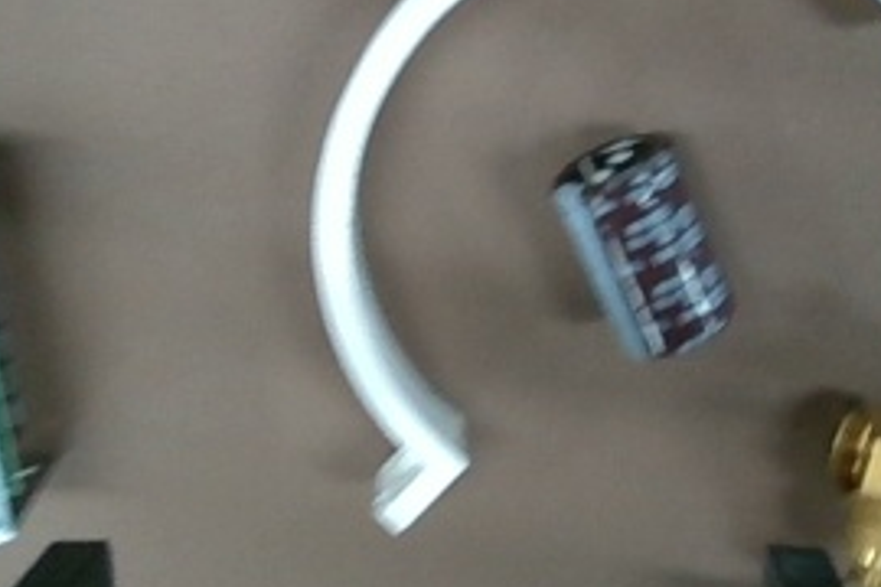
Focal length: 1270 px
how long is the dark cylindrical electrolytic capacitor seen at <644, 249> around 52 millimeters
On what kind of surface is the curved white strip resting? On a plain brown surface.
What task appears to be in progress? A gripper appears to be positioned over scattered small parts, possibly to pick one up.
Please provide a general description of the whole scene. Several small items are spread out on a plain brown surface, including a curved white strip with a bent end and a dark cylindrical capacitor with pale markings. A gold-coloured metallic part is partly visible at the right edge, and a green item is partly visible at the left edge. Dark gripper tips appear at the lower corners, and the image is somewhat blurred.
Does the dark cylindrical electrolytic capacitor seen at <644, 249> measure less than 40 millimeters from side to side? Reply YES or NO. YES
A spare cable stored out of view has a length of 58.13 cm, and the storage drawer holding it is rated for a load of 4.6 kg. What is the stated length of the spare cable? The stated length of the spare cable is 58.13 cm.
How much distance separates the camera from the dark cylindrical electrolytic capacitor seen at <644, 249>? around 290 millimeters
